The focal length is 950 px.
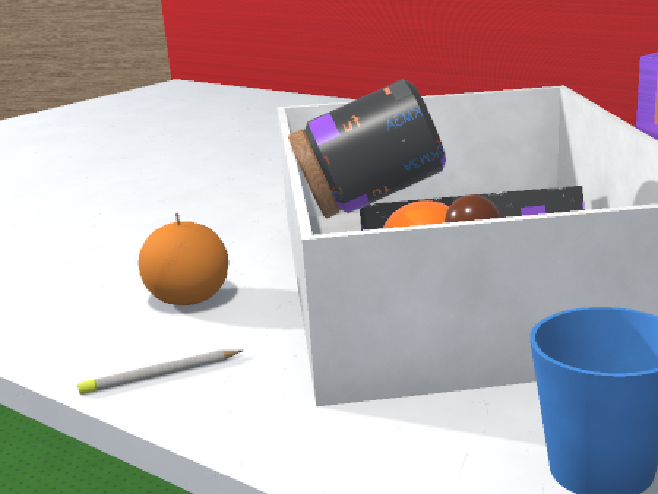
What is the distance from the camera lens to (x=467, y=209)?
70.3 centimetres

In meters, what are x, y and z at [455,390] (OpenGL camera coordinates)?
(0.087, -0.099, -0.644)

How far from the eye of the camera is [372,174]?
0.768 m

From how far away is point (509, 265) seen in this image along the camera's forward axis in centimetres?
61.6

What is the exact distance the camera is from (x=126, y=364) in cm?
72.0

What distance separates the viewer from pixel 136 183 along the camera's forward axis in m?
1.181

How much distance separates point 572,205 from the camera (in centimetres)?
87.2

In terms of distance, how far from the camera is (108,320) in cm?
79.8

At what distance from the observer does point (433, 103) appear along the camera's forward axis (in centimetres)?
97.6

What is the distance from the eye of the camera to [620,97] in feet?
4.162

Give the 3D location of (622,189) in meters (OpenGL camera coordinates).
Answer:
(0.260, 0.051, -0.831)
